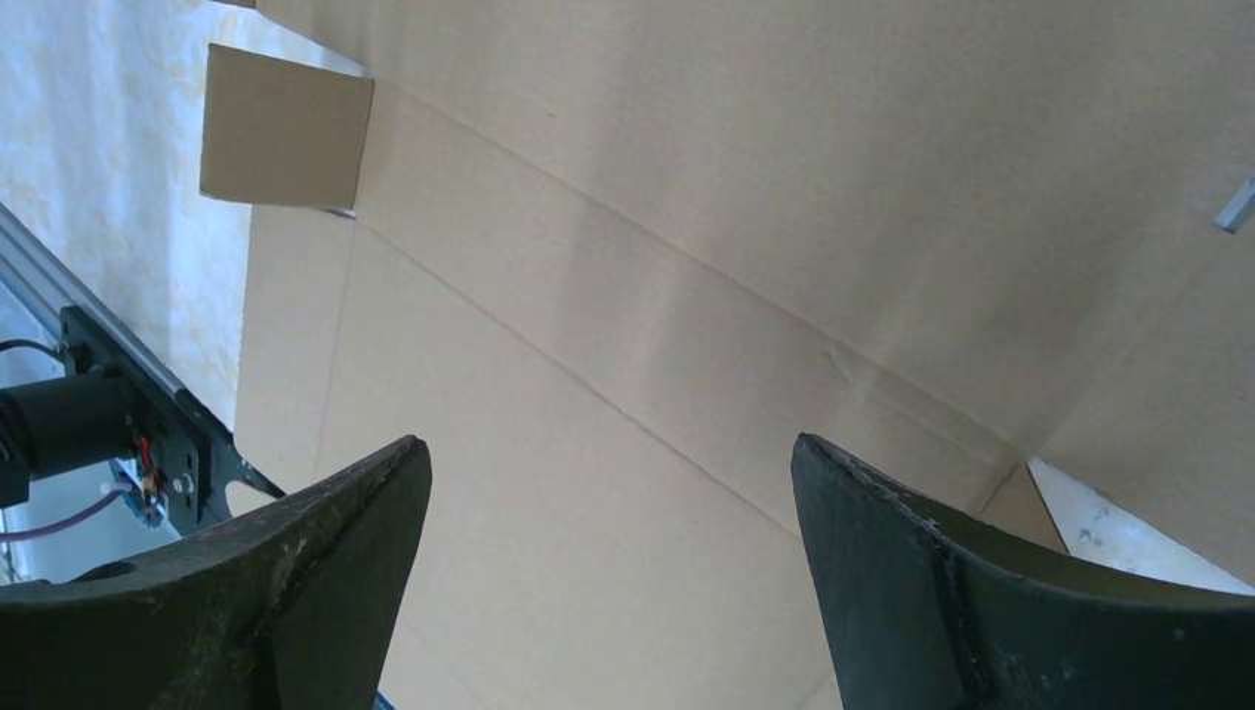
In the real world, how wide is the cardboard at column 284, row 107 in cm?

5.7 cm

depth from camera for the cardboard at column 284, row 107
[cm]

23.2 cm

